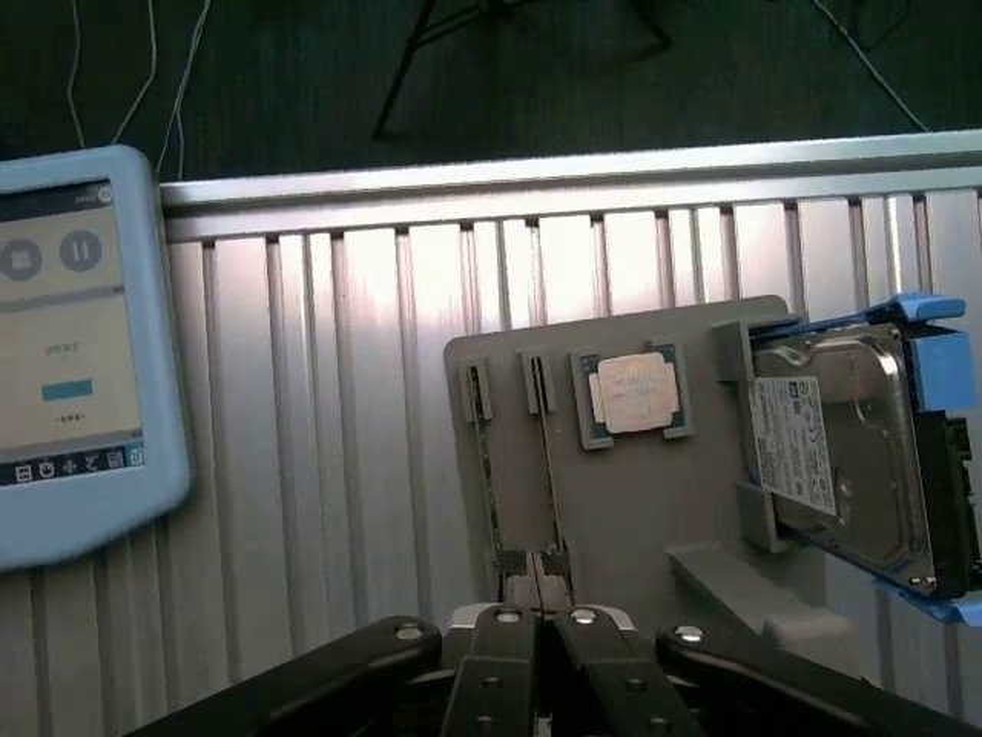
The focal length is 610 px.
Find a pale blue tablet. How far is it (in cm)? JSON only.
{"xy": [94, 444], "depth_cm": 33.4}
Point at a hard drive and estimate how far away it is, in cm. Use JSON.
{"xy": [864, 453], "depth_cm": 23.5}
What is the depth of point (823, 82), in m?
1.214
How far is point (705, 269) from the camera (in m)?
0.367
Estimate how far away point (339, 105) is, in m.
1.219
